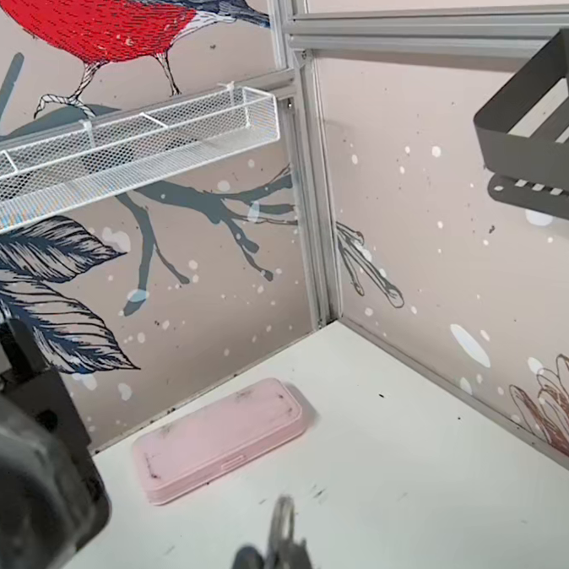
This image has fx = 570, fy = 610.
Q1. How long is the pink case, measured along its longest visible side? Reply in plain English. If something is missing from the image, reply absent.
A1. Around 214 mm, longest side.

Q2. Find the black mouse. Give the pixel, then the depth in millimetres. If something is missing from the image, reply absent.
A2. absent

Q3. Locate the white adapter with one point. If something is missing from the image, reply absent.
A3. absent

